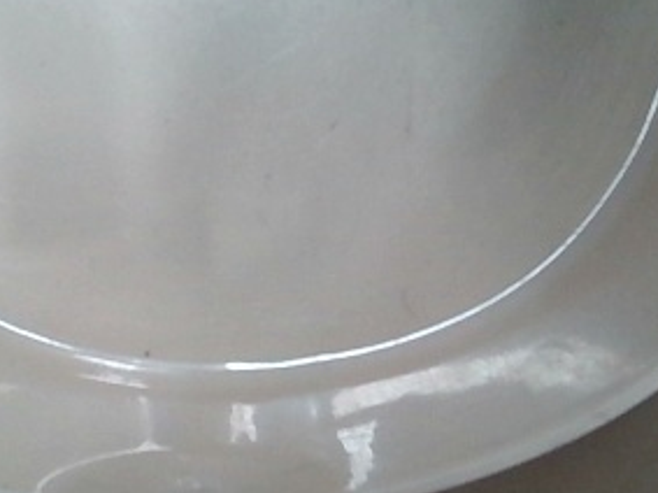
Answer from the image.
In this photo, does the spot at (626, 133) lie less than 0.4 m from the point the shot was taken from?
Options: No | Yes
Yes
Camera-to-spot at (47, 417) range?
Options: 0.178 m | 0.109 m
0.178 m
So how far is the spot at (556, 222) from the spot at (626, 133)?
Options: 0.061 m | 0.097 m | 0.038 m | 0.024 m
0.024 m
At what distance from the camera does the spot at (556, 222) appear?
Options: 0.202 m | 0.293 m
0.202 m
